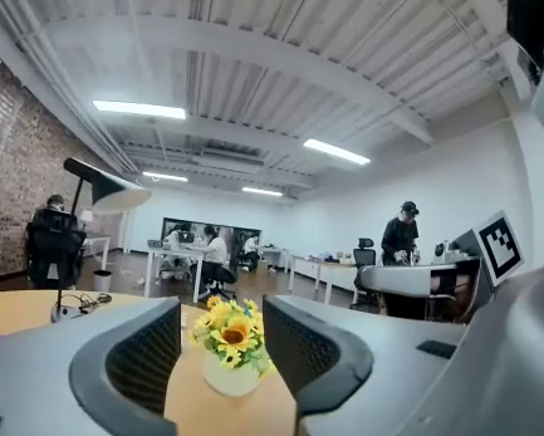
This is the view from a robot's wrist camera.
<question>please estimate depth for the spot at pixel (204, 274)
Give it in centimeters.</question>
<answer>257.1 centimeters</answer>
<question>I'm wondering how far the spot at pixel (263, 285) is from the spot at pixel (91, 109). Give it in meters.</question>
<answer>4.437 meters</answer>
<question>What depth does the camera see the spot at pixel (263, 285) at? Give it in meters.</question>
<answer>4.021 meters</answer>
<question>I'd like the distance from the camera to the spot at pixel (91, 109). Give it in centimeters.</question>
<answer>162.2 centimeters</answer>
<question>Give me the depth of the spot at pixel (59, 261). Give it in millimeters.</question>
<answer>970 millimeters</answer>
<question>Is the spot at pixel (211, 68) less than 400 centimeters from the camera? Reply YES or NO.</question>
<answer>YES</answer>
